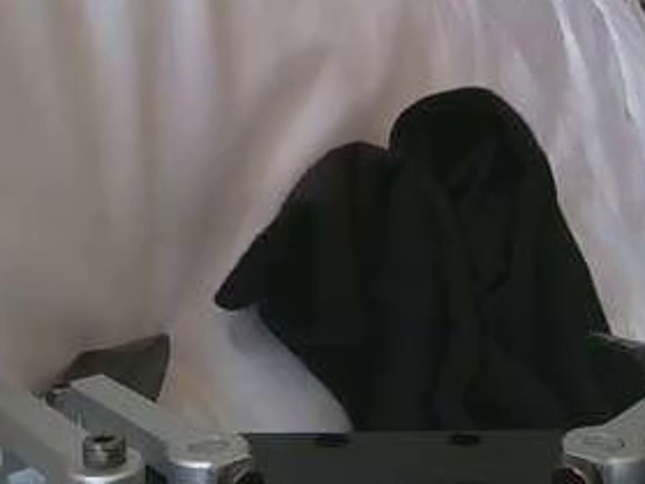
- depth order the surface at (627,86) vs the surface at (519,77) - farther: The surface at (627,86).
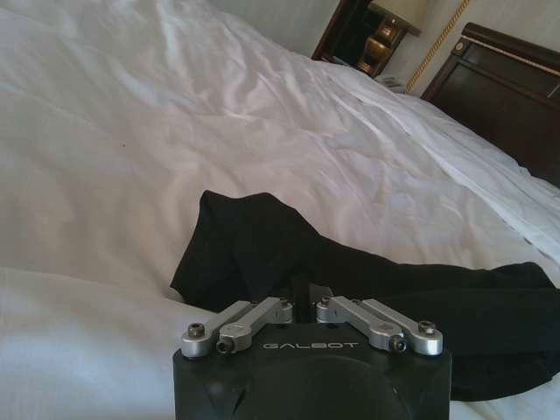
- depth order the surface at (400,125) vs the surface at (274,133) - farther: The surface at (400,125).
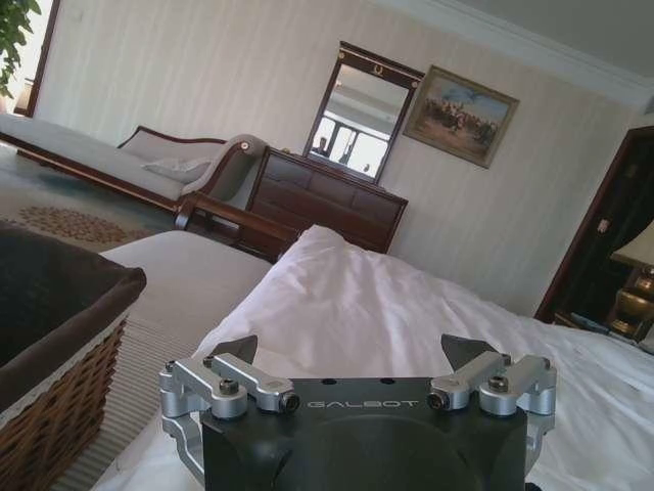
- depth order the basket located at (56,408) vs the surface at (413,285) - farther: The surface at (413,285).
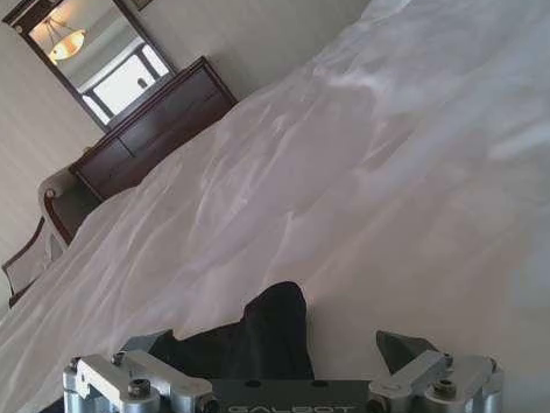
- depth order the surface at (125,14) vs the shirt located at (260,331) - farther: The surface at (125,14).
